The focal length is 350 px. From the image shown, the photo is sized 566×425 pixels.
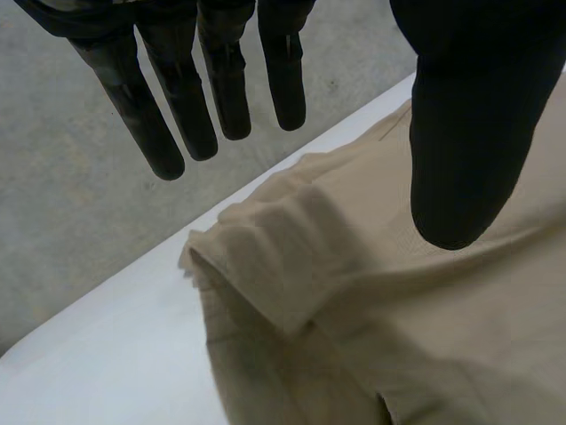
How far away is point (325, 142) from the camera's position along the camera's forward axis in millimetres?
663

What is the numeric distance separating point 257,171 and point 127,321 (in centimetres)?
37.6

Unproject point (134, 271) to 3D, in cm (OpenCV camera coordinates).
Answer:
(-24.6, 9.8, 57.7)

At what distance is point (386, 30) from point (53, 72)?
0.639 m

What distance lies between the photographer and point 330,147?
62.6cm

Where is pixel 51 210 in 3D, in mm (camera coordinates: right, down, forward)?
(-382, -4, 571)

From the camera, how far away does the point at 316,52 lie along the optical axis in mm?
698

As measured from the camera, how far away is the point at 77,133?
22.32 inches

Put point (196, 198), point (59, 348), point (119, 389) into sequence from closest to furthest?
point (119, 389) < point (59, 348) < point (196, 198)

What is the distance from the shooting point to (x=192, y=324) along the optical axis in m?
0.329

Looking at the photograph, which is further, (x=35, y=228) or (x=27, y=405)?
(x=35, y=228)

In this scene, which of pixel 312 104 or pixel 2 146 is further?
pixel 312 104

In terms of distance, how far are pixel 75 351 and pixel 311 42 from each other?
2.138 feet

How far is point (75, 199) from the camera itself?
58.2cm

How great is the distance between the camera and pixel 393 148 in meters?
0.446

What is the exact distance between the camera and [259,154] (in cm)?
69.1

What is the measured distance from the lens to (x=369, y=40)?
2.423 feet

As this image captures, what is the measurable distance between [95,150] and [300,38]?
0.433 meters

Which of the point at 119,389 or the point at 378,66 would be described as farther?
the point at 378,66

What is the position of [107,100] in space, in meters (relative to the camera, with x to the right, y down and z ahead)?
(-0.291, -0.186, 0.576)

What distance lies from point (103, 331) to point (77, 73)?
15.84 inches

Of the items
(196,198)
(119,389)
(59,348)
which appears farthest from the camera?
(196,198)

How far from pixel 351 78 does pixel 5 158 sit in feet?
2.100
